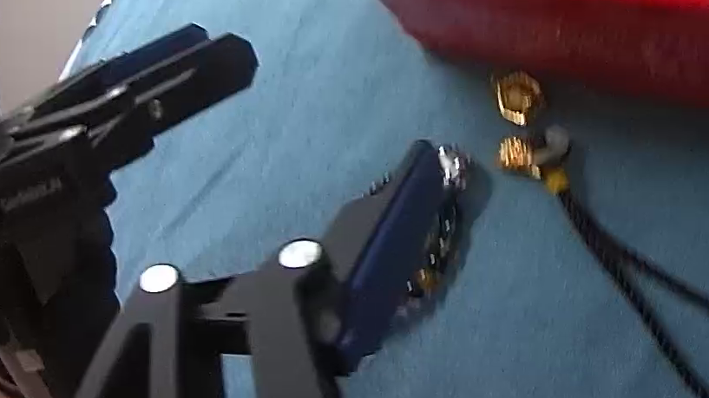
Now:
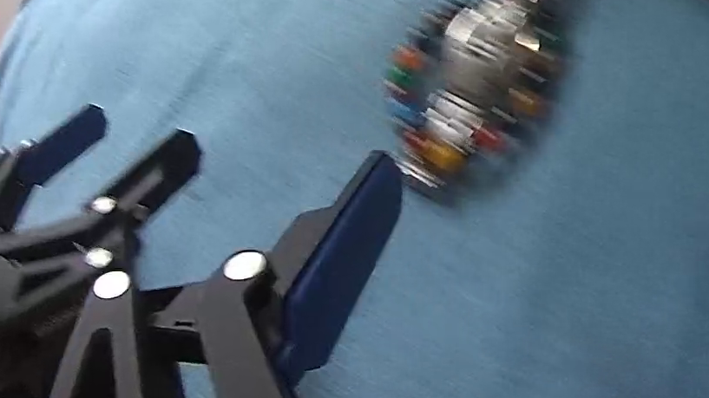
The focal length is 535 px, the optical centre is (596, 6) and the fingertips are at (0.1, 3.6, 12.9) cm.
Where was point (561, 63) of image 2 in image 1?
[454, 247]
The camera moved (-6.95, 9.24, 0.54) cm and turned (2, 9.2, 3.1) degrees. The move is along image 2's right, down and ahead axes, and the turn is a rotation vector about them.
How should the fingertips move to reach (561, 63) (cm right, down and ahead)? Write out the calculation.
Match in image 1: (454, 247)
Lens distortion: too large to triangulate
Depth by eye ≈ 17.6 cm
Right of the camera = (x - centre x) × depth / focal length = (561 - 596) × 17.6 / 535 = -1.2 cm
Down from the camera = (y - centre y) × depth / focal length = (63 - 6) × 17.6 / 535 = 1.9 cm
Offset = (right, down, depth) - fingertips = (-1.2, 1.9, 17.6) - (0.1, 3.6, 12.9) = (-1.3, -1.7, 4.7) cm
Between the fingers? no
